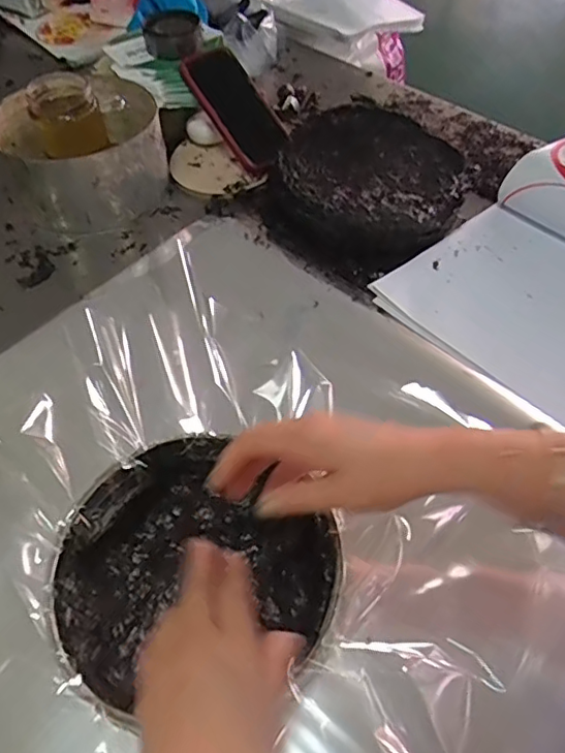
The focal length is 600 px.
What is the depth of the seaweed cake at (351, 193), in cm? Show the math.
Edge pixels: (285, 141), (444, 236)
Actual size ≈ 21.2 cm
Apparent size = √((444 - 285)² + (236 - 141)²) = 185 px
Depth = focal length · actual size / apparent size = 600 · 21.2 / 185 = 68.8 cm
